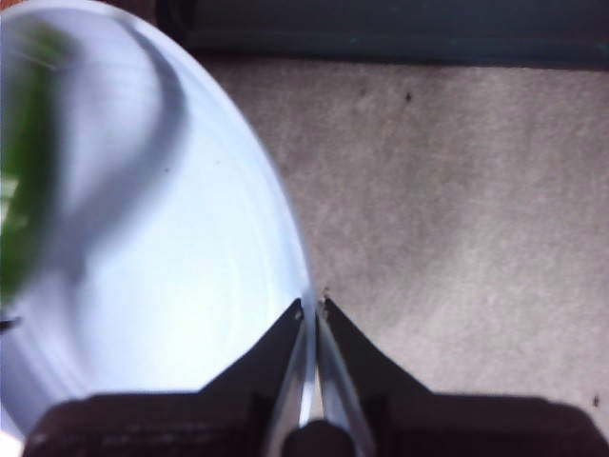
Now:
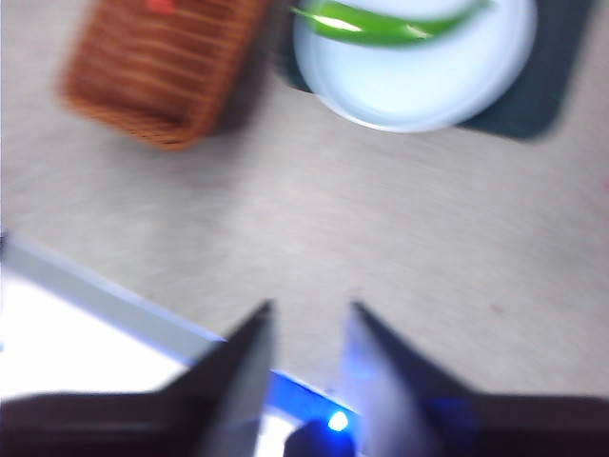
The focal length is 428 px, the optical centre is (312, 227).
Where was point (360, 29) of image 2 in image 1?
out of view
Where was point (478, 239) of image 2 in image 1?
[547, 275]
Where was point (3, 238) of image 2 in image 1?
out of view
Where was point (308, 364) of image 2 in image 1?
out of view
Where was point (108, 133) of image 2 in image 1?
out of view
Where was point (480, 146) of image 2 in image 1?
[523, 95]
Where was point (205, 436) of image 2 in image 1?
on the gripper
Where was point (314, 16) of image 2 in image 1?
out of view
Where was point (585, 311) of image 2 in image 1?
out of view
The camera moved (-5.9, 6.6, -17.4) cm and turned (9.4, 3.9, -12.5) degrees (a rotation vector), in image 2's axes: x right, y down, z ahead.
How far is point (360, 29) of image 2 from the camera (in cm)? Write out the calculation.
Same point in image 1: out of view, so can't triangulate
Depth by eye ≈ 39.1 cm
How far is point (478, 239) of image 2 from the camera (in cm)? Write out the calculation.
Same point in image 1: (547, 275)
Lens distortion: small
Without the rotation = (547, 275) rotated by (-9.4, -3.9, 12.5) degrees = (496, 393)
Parallax in y = 393 - 239 = 154 px
Pixels from centre = 393 - 227 = 166 px
Depth = (focal length × move down - pixels from centre × move ahead) / parallax = (428 × 6.6 - 166 × (-17.4)) / 154 = (2824.8 - (-2888.4)) / 154 = 5713.2 / 154 = 37.1 cm
